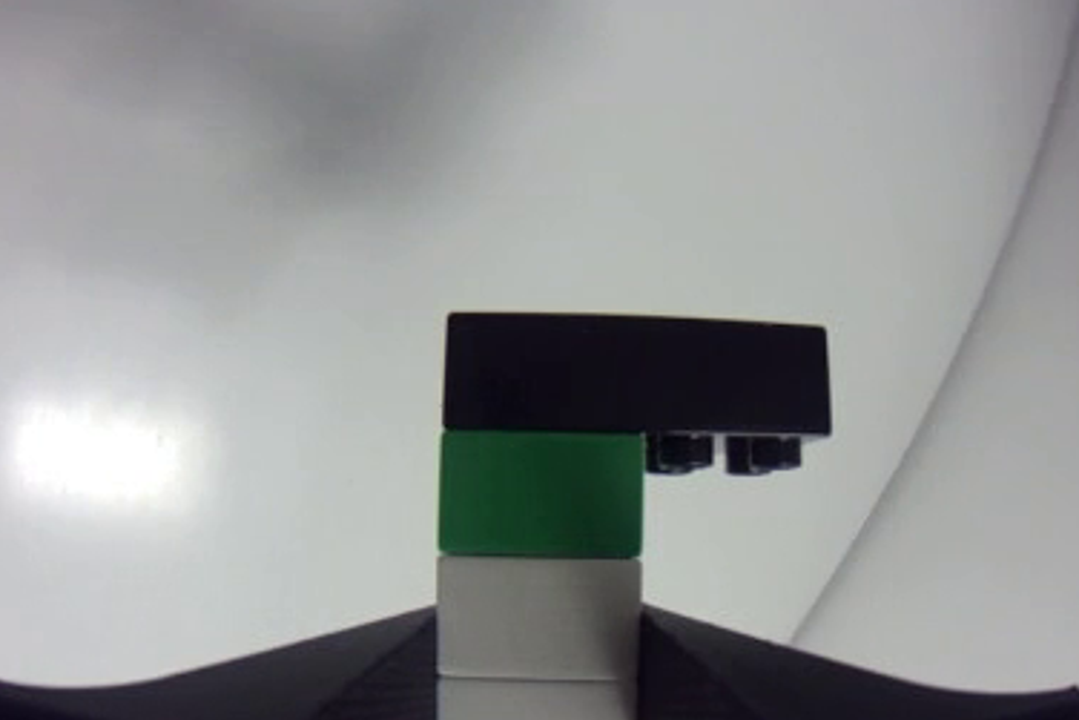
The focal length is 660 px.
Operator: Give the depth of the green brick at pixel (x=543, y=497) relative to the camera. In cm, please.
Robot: It's roughly 10.3 centimeters from the lens.
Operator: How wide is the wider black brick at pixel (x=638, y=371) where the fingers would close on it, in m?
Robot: 0.018 meters, roughly.
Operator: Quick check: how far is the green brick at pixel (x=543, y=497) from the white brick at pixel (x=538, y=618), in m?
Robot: Roughly 0.019 meters in a straight line.
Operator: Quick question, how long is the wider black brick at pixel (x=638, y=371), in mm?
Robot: It comes to about 64 millimeters.
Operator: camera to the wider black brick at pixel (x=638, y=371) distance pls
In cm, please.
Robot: The wider black brick at pixel (x=638, y=371) sits about 10.3 centimeters away.
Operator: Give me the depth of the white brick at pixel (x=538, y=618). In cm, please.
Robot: It's roughly 10.1 centimeters from the lens.
